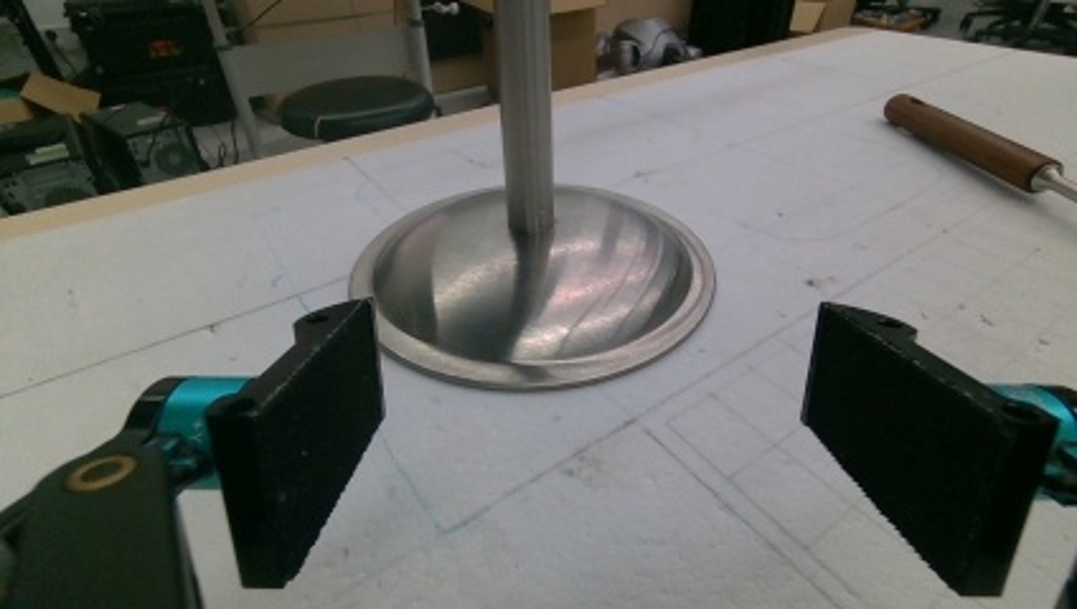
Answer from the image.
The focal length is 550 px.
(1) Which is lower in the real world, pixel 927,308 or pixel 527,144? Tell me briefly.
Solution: It's pixel 927,308.
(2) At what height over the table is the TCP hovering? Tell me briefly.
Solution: I'd estimate 2.1in.
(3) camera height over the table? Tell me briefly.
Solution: It's 5.0in up.
